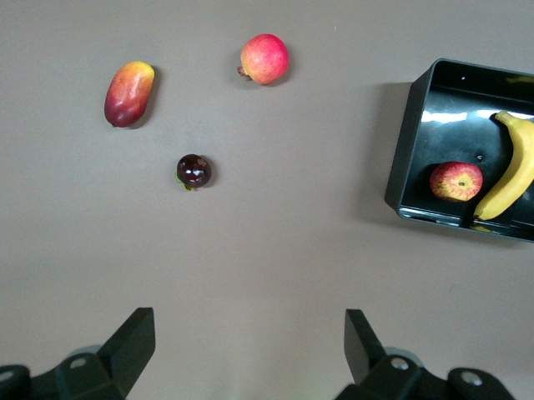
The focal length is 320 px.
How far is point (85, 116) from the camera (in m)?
0.603
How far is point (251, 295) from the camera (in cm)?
63.9
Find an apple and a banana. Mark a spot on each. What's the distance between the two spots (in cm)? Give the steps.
Apple: at (455, 182), depth: about 52.2 cm
Banana: at (513, 179), depth: about 53.8 cm
Gap in the image plane: about 10.7 cm
Depth gap = 53.8 - 52.2 = 1.6 cm
Straight-line distance = sqrt(gap in the image plane^2 + depth gap^2) = sqrt(10.7^2 + 1.6^2) = 10.8 cm
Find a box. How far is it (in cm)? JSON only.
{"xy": [406, 142], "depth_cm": 52.8}
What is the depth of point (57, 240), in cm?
64.2
